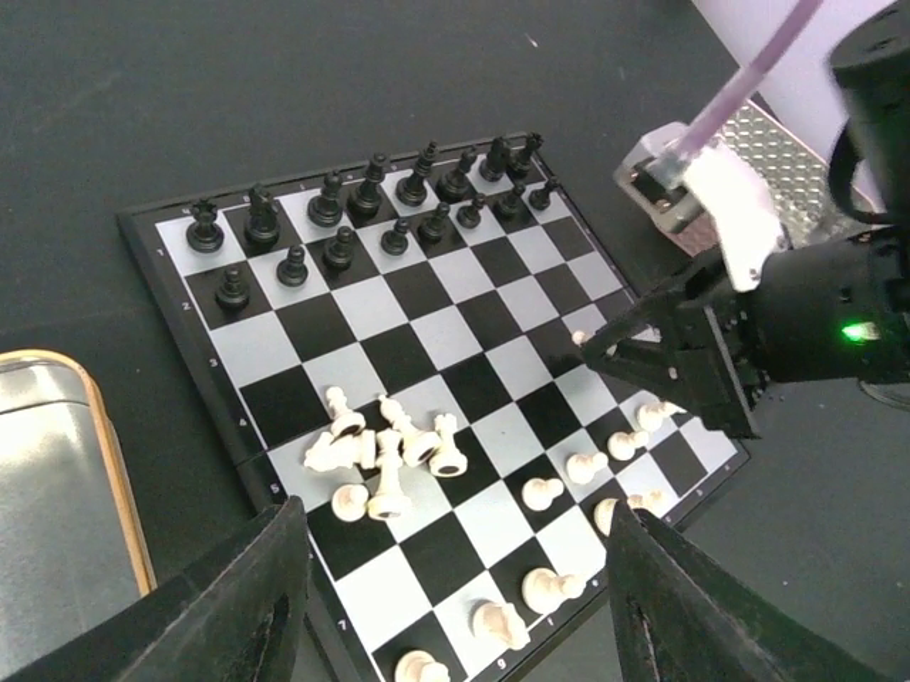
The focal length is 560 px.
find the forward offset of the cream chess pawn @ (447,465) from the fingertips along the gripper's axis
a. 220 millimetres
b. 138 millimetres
b
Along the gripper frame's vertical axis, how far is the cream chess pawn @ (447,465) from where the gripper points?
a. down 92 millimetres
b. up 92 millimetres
a
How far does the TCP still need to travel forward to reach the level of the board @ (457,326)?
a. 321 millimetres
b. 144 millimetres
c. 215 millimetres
c
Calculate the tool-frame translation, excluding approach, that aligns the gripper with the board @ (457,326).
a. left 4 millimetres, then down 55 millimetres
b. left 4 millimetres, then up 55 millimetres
a
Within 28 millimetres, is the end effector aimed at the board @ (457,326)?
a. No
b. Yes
a
